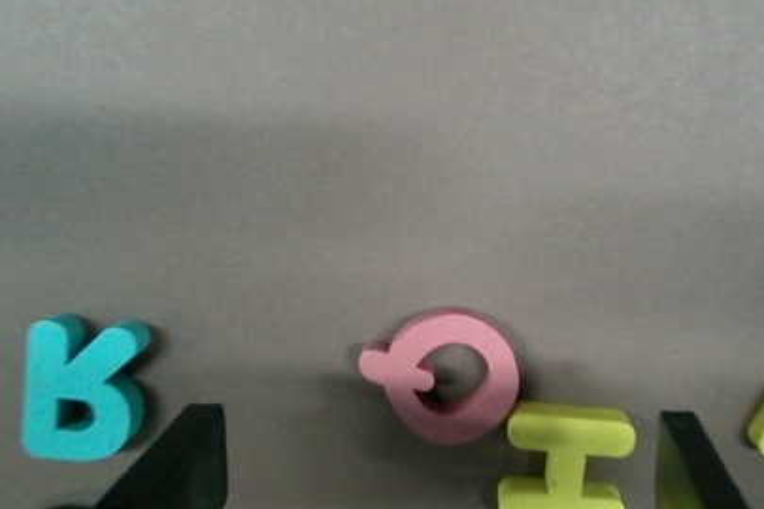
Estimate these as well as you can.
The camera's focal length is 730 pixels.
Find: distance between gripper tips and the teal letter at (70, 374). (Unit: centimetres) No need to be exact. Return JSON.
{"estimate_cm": 9}
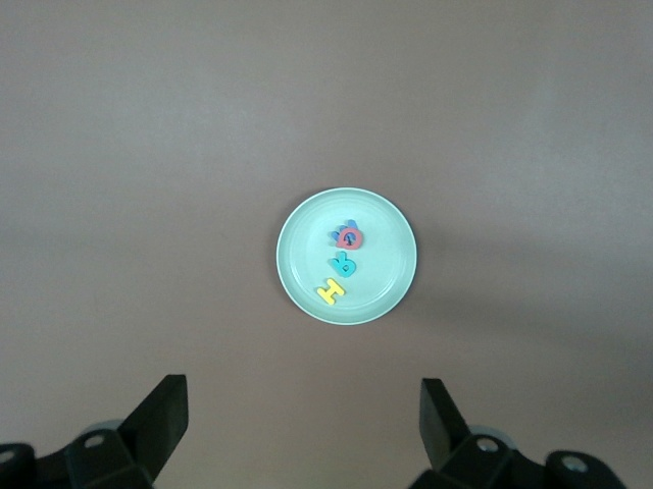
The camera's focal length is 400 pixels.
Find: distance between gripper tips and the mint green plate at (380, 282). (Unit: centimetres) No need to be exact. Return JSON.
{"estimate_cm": 43}
